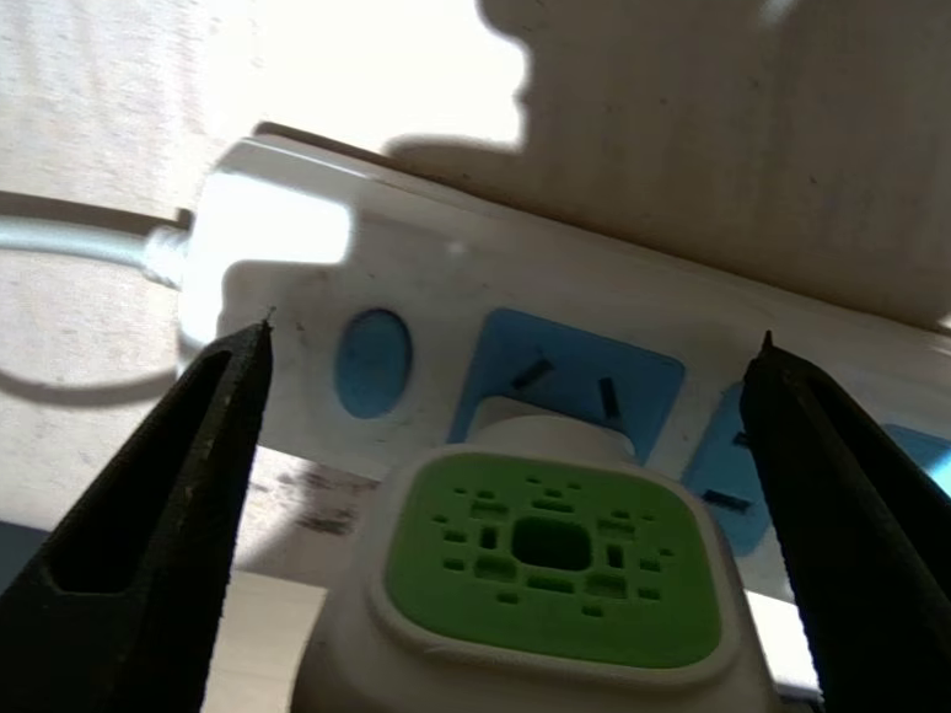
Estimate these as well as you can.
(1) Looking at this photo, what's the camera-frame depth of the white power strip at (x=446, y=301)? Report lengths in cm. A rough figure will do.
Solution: 14 cm
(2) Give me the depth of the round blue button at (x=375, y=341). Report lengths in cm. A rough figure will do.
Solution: 15 cm
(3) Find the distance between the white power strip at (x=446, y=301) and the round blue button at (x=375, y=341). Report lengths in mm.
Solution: 16 mm
